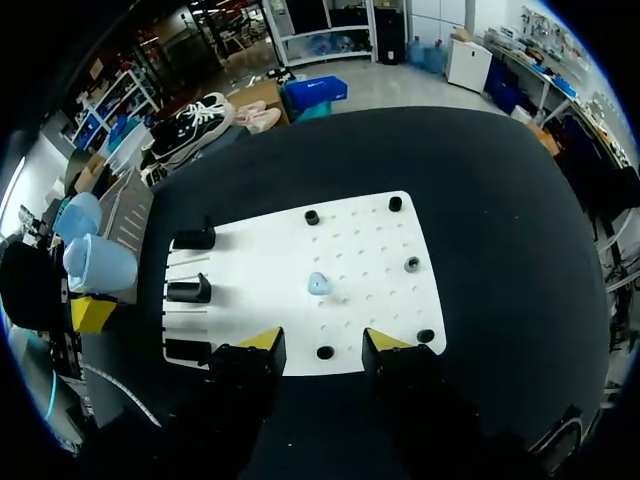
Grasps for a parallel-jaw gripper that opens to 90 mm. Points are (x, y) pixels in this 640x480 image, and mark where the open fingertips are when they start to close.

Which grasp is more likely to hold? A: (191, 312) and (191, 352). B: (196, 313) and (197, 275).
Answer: B

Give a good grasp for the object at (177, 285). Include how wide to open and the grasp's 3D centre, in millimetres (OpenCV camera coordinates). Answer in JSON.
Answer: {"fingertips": [[192, 272], [203, 318]], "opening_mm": 55, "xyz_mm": [-132, 45, 187]}

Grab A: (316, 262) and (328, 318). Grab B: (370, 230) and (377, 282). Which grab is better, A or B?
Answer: A

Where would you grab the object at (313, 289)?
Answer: [[305, 305], [339, 276]]

